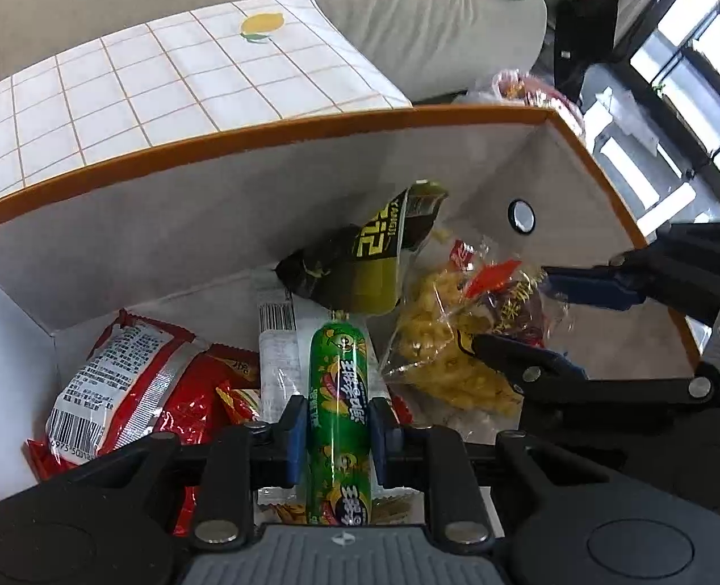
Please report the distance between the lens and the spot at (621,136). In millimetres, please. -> 1462
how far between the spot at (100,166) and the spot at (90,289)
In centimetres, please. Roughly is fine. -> 8
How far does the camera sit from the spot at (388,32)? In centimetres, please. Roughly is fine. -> 56
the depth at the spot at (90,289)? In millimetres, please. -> 173
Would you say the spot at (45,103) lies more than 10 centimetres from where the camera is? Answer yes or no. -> Yes.
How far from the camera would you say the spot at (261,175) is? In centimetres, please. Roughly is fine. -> 16
